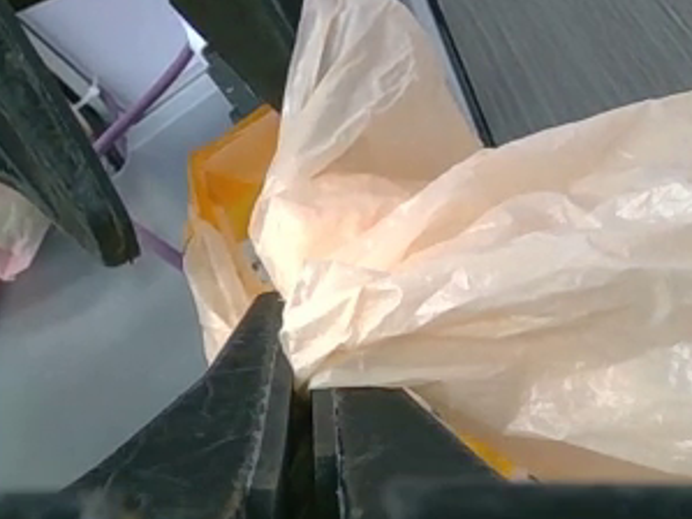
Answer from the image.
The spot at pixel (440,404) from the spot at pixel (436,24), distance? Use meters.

About 0.59 meters

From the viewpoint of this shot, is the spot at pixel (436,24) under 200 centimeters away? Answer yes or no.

Yes

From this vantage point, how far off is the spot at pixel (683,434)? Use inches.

About 4 inches

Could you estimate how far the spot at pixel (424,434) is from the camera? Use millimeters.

About 93 millimeters

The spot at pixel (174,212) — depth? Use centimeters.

About 74 centimeters

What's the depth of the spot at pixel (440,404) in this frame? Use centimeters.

About 11 centimeters

